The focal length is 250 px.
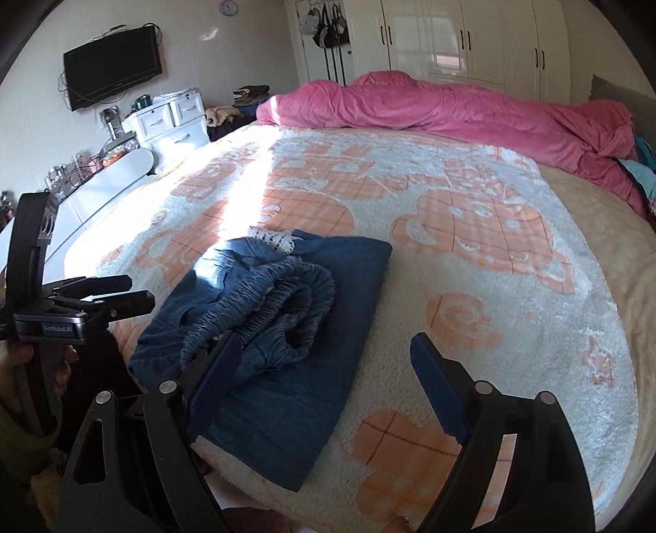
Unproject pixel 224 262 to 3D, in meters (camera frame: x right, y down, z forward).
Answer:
(-0.094, -0.007, 0.220)

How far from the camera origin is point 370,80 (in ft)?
3.988

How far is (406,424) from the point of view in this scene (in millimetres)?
137

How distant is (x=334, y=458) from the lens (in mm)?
132

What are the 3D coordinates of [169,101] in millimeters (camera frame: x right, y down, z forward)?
(-1024, -1096, 1126)

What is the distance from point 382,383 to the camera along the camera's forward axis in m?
0.163

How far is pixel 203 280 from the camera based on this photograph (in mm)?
219

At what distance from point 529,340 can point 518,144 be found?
0.641 m

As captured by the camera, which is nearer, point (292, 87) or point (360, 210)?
point (360, 210)

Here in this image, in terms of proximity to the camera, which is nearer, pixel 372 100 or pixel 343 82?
pixel 372 100

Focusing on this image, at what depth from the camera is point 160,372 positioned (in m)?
0.148

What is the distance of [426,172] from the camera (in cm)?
41.6

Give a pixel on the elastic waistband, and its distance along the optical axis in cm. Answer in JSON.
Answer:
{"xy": [279, 295], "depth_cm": 17.7}

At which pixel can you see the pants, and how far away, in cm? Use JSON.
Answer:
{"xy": [266, 327], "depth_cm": 16.6}

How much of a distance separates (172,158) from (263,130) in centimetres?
99.4

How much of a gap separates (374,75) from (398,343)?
5.455 ft

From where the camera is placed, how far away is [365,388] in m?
0.163

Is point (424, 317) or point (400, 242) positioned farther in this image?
point (400, 242)

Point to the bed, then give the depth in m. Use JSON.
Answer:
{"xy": [470, 287], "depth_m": 0.215}

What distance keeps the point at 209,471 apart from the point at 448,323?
239 millimetres
